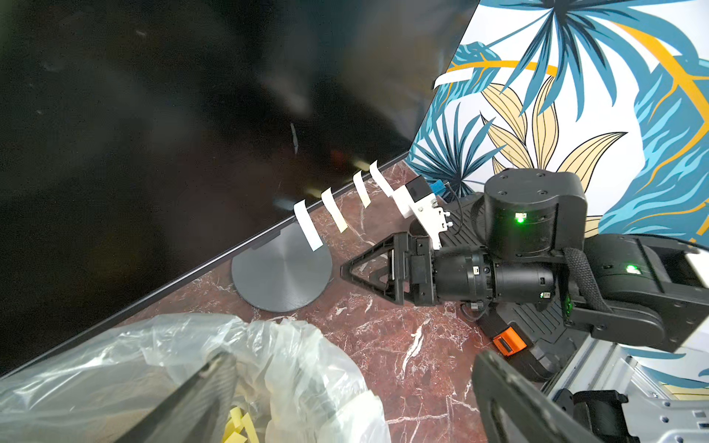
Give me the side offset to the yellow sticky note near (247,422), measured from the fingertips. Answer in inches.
5.1 inches to the left, approximately.
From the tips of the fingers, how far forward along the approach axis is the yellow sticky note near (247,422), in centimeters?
10.4 centimeters.
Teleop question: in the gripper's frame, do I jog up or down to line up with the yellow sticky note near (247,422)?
The gripper should go down.
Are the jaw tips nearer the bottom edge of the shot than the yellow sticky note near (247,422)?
No.
